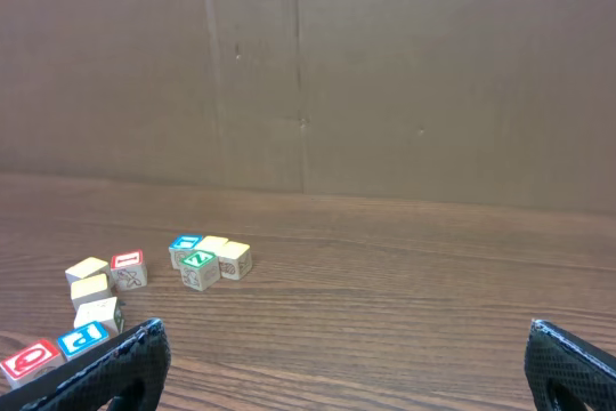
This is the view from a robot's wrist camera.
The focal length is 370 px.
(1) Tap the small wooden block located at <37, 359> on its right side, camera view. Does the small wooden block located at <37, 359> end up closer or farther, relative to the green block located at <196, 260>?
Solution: Farther.
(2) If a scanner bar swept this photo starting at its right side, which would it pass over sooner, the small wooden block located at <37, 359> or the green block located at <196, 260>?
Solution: The green block.
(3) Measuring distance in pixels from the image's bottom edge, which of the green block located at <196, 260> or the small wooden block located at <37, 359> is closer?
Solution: The small wooden block.
